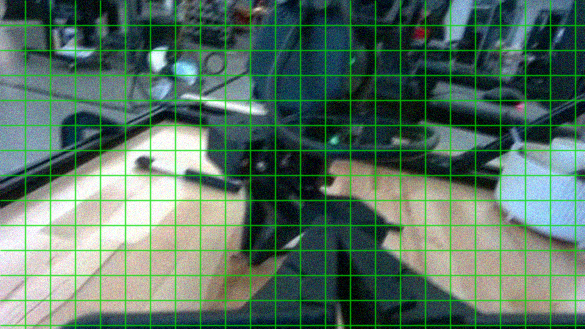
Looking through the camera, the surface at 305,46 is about 216 millimetres away.
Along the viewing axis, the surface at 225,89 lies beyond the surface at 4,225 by 3307 millimetres.
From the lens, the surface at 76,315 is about 259 millimetres away.
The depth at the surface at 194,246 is 348 millimetres.
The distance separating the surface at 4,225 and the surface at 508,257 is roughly 511 millimetres.
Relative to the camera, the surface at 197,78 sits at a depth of 3100 millimetres.
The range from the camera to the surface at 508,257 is 414 millimetres.
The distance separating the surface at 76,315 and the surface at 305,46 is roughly 238 millimetres.
